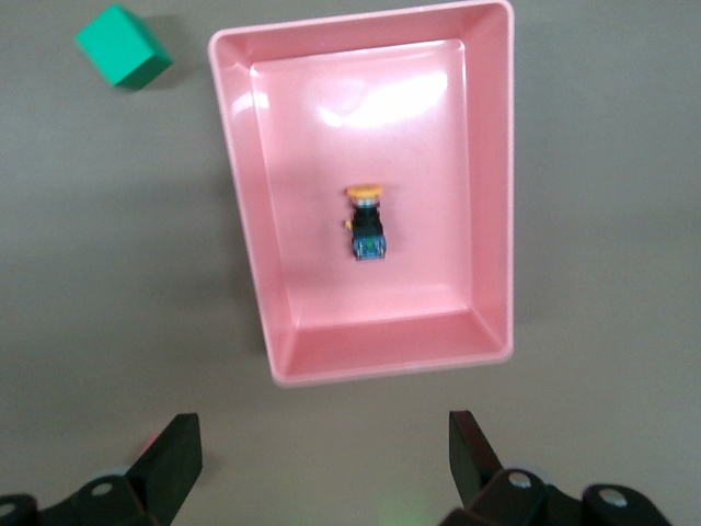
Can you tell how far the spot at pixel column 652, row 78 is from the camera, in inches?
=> ~17.2 inches
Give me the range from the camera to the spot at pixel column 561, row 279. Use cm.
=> ~50.5 centimeters
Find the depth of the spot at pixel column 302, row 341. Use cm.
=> ~49.0 centimeters
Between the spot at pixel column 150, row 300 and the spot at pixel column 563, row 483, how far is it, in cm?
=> ~61.6 centimeters
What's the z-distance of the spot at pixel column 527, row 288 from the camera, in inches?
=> ~20.0 inches
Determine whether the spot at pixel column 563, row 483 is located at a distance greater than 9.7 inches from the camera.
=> Yep
